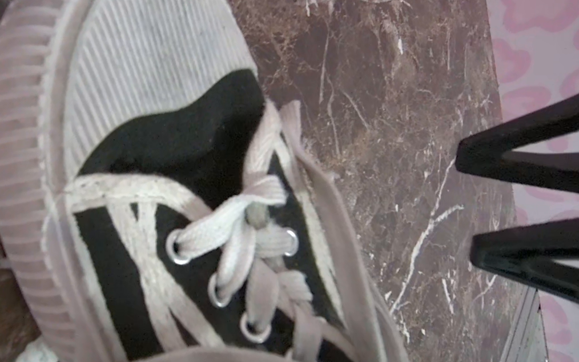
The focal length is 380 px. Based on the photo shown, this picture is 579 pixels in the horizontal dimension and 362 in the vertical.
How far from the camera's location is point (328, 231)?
0.13 metres

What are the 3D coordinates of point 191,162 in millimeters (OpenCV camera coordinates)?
(-28, -5, 107)

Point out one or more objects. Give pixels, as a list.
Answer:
- laces (234, 225)

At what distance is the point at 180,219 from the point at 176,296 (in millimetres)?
19

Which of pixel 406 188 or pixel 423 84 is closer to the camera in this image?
pixel 406 188

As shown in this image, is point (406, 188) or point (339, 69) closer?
point (339, 69)

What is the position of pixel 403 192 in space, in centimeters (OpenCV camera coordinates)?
(8.1, 0.9, 33.2)

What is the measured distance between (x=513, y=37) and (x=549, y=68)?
5.7cm

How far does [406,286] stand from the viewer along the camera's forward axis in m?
0.32

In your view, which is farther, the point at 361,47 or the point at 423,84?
the point at 423,84

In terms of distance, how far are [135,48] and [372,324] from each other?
0.305 feet

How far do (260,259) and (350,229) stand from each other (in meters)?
0.03

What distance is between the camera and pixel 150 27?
0.315 ft

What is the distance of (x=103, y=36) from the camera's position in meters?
0.09

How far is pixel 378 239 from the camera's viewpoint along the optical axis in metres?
0.29

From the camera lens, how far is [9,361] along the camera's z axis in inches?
3.57

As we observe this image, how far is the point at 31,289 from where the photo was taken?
8.4 centimetres

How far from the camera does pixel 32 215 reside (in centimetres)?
7.7
